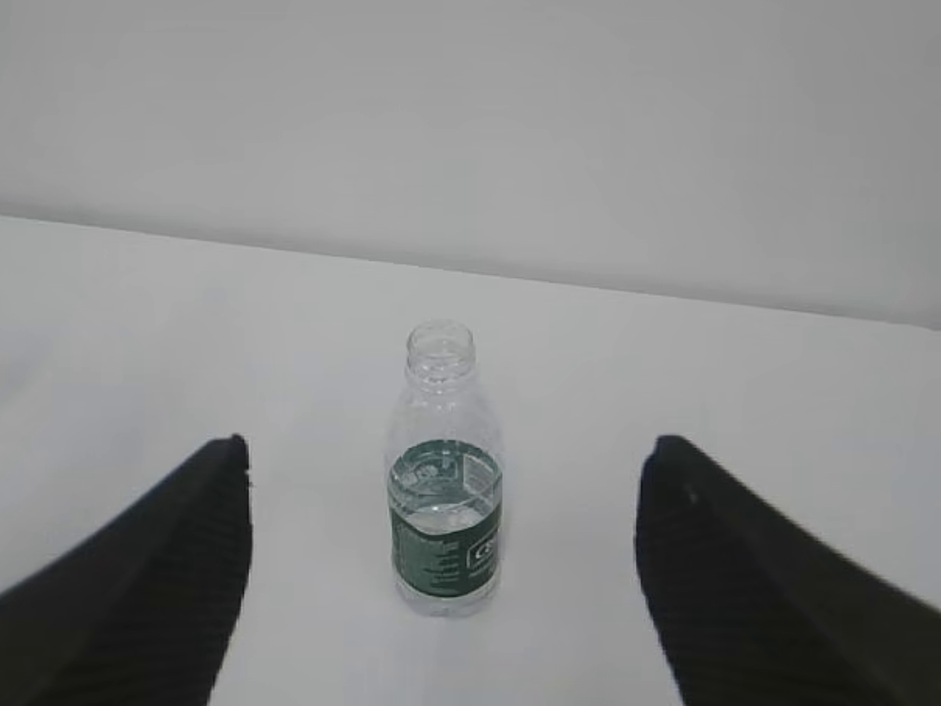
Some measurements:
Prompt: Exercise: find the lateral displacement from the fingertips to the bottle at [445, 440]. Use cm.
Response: Right by 0.6 centimetres.

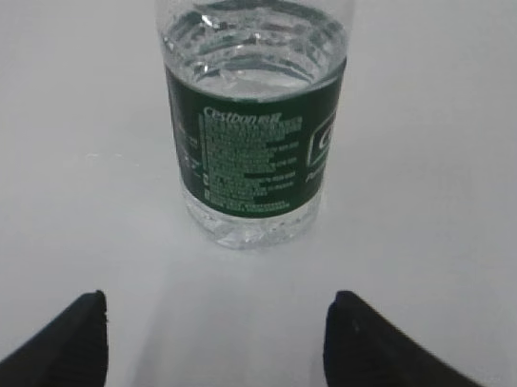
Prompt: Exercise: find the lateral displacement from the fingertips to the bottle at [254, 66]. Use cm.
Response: Right by 1.3 centimetres.

